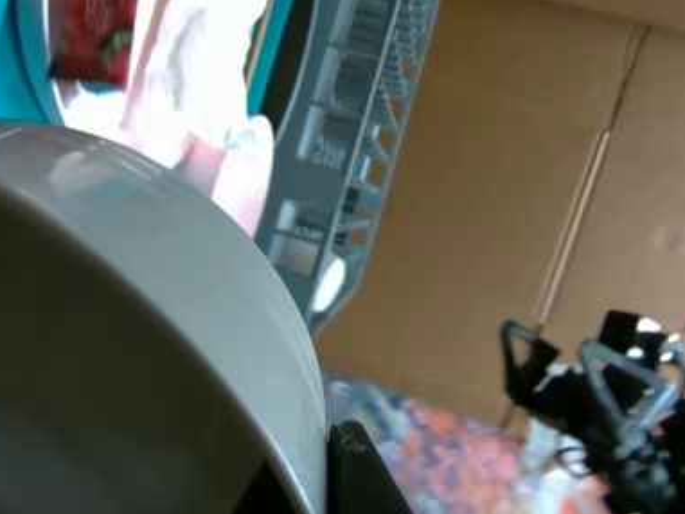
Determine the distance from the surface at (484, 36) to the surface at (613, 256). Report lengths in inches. 18.7 in
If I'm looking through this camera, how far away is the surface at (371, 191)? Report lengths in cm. 96.6 cm
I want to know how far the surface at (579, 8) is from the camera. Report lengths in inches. 41.5 in
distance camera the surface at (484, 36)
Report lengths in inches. 42.9 in
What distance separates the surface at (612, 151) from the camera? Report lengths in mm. 1082 mm
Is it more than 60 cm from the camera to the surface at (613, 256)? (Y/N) Y
